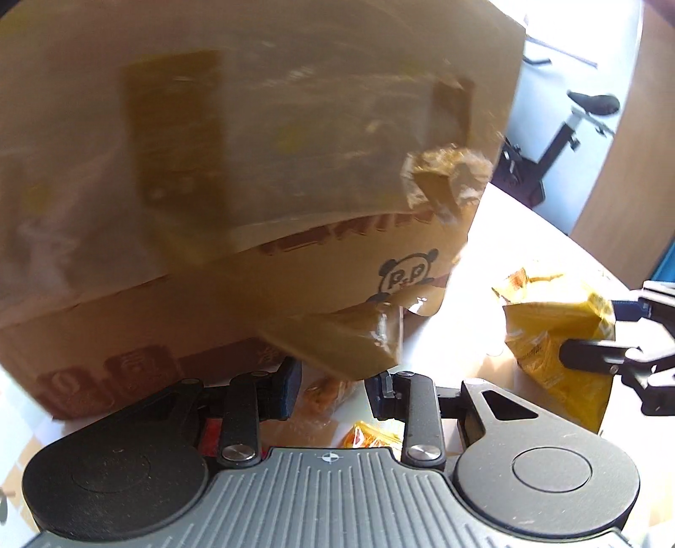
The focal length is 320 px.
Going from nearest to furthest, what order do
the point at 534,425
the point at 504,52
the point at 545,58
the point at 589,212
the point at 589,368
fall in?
1. the point at 534,425
2. the point at 504,52
3. the point at 589,368
4. the point at 589,212
5. the point at 545,58

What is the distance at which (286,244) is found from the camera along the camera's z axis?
0.09 meters

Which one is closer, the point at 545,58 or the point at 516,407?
the point at 516,407

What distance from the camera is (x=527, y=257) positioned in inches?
12.09

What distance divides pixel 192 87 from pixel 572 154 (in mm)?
1470

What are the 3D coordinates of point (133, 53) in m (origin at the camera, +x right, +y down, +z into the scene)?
(-0.042, -0.050, 0.043)

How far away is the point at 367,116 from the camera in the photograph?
0.278ft

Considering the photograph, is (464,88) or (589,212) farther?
(589,212)

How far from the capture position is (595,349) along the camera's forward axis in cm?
12.2

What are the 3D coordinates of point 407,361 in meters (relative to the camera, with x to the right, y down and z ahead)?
(0.049, 0.048, 0.194)

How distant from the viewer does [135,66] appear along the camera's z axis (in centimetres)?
4.6

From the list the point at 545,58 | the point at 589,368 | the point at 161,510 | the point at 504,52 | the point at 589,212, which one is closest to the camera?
the point at 161,510

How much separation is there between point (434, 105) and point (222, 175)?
73 millimetres

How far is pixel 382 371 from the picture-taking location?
12.4 cm

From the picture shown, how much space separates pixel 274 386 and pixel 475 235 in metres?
0.30

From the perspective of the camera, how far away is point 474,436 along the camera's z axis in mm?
73

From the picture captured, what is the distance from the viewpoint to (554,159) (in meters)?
0.95

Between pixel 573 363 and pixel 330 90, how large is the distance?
6.94 inches

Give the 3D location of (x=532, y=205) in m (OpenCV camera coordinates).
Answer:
(0.862, -0.348, 1.115)

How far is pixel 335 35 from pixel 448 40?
0.141ft

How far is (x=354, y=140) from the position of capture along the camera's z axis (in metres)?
0.09

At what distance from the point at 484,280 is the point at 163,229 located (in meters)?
0.27

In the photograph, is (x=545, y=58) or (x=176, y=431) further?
(x=545, y=58)
